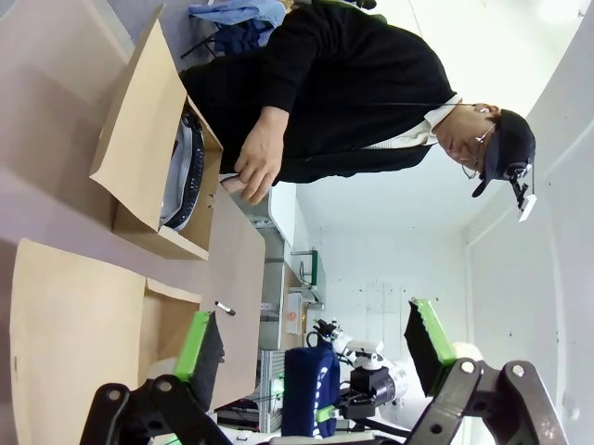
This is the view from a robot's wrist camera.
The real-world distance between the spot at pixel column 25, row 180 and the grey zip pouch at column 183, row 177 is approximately 277 millimetres.
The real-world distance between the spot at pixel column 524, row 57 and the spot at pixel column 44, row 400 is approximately 2994 millimetres.
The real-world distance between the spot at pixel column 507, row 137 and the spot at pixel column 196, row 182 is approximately 612 millimetres.
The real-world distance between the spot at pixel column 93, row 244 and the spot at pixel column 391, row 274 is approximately 3625 millimetres.
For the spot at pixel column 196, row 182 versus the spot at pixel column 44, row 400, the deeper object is the spot at pixel column 196, row 182.
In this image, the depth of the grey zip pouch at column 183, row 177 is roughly 541 millimetres.
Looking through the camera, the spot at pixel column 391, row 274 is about 3731 millimetres away.
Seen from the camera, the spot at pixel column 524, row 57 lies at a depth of 1916 millimetres.
